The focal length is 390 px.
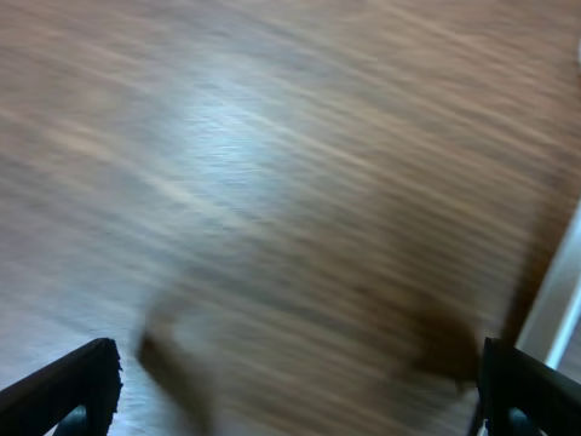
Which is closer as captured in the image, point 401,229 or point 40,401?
point 40,401

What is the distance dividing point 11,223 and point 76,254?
21mm

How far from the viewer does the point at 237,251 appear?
105 millimetres

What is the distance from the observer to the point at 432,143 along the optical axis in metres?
0.10

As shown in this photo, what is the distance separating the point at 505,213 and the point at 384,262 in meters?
0.03

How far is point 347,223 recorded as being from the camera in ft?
0.34

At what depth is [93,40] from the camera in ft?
0.36

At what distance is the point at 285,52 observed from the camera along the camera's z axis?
0.341ft

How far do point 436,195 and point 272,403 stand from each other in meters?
0.07

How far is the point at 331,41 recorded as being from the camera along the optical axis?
10.3cm

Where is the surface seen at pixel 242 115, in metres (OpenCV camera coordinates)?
(-0.013, -0.027, 0.105)

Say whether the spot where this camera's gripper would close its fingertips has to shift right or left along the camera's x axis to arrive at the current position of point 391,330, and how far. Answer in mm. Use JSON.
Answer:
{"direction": "right", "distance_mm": 25}

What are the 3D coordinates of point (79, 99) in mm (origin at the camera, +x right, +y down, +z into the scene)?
(-58, -33, 109)

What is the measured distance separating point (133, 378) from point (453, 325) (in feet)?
0.28

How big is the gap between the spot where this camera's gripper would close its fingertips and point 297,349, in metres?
0.008

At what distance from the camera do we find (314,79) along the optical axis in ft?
0.34

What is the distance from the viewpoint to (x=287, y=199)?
104mm

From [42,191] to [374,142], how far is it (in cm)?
9.2

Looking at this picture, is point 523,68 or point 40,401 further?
point 523,68

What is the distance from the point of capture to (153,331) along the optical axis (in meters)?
0.11

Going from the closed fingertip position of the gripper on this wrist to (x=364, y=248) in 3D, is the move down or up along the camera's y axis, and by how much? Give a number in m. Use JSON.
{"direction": "up", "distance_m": 0.026}

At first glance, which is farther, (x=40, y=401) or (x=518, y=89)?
(x=518, y=89)

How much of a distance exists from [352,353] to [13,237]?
99 mm

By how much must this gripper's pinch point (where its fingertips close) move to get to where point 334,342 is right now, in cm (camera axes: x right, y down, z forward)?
(1.0, -0.1, 0.8)

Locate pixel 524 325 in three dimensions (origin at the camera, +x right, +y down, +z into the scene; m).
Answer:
(0.059, 0.027, 0.097)
